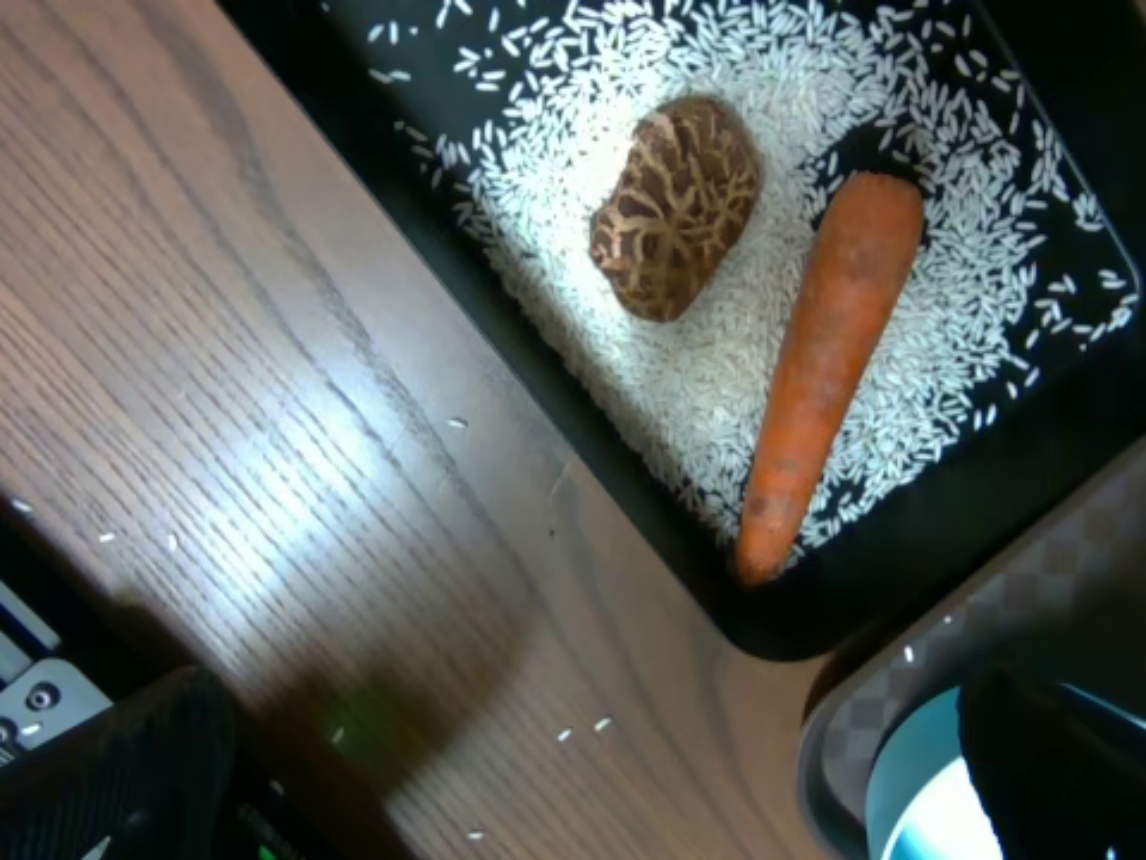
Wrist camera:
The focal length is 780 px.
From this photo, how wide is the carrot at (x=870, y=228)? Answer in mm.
25 millimetres
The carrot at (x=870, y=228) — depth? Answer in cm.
22.1 centimetres
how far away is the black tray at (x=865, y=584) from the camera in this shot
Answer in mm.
262 millimetres
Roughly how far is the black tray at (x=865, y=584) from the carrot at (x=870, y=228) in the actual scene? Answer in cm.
11.8 centimetres
